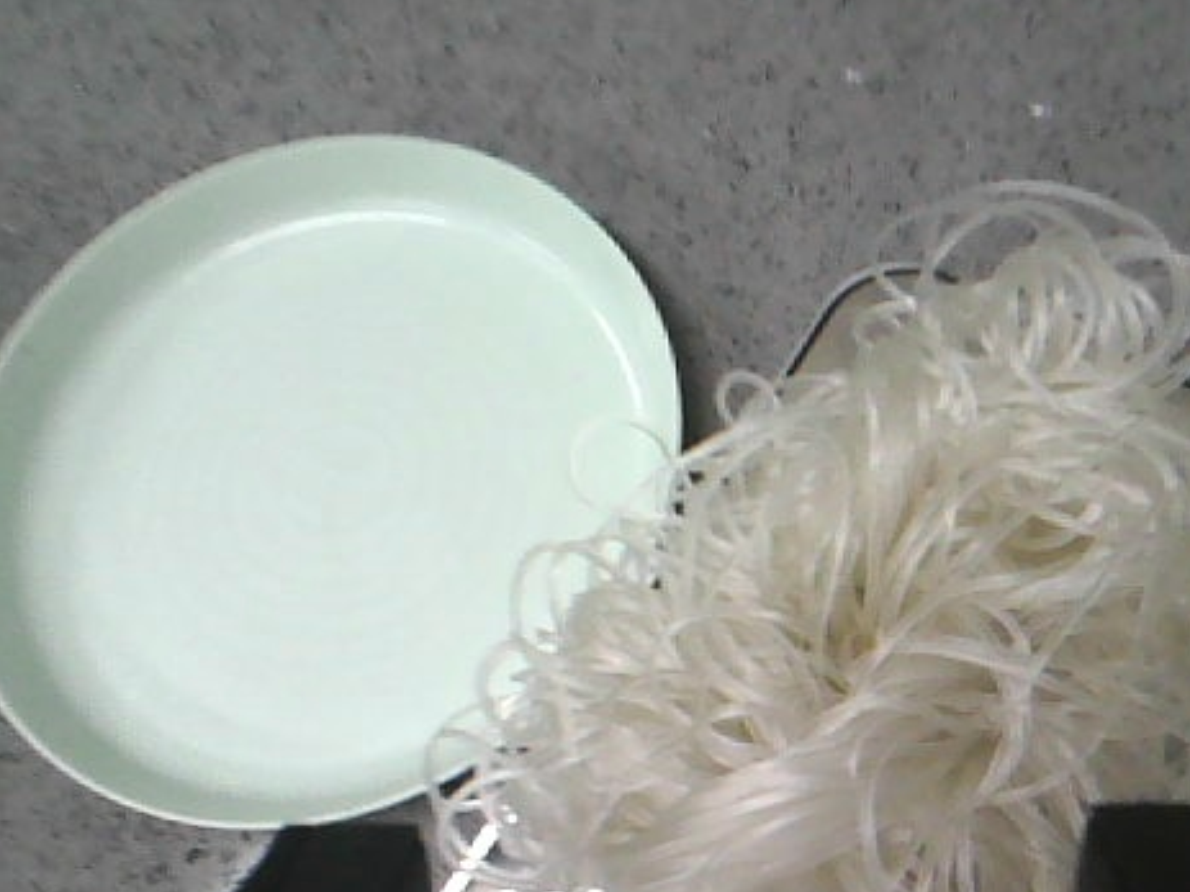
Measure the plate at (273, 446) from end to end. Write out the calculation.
True size ≈ 18.7 cm
Edge pixels: (60, 764), (511, 167)
Apparent size = √((511 - 60)² + (764 - 167)²) = 748 px
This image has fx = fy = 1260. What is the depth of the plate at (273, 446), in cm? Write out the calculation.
Distance from the camera = focal length × true size / apparent size = 1260 × 18.7 / 748 = 31.5 cm
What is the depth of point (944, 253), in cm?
32.5
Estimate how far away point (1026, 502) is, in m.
0.22
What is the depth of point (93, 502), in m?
0.34
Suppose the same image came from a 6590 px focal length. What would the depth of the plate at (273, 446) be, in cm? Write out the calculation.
Distance from the camera = focal length × true size / apparent size = 6590 × 18.7 / 748 = 164.8 cm
